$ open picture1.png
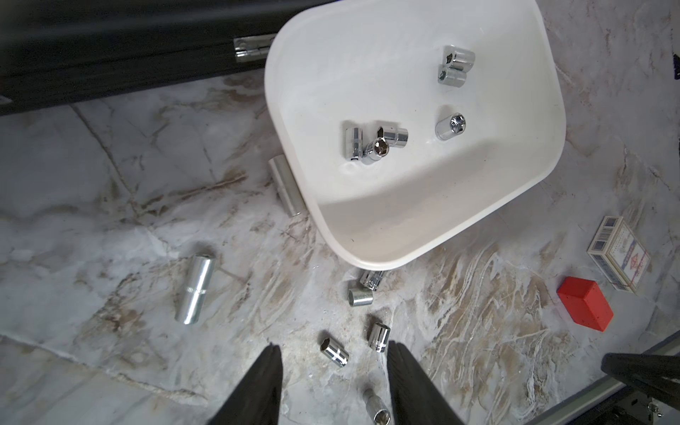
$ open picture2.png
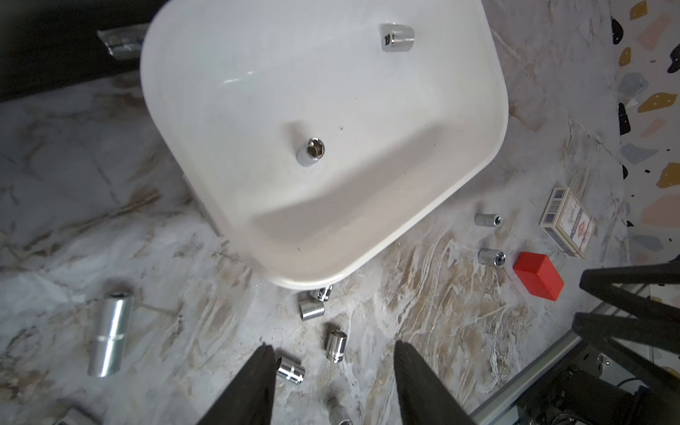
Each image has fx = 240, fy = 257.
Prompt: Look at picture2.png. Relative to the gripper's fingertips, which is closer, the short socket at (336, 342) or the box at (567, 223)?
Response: the short socket

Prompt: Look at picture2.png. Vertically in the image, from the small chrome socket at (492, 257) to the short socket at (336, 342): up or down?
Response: down

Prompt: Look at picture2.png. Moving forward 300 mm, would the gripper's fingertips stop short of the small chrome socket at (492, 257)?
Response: no

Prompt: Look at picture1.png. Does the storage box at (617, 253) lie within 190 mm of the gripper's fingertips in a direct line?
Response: no

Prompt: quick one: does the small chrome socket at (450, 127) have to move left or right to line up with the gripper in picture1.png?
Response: left

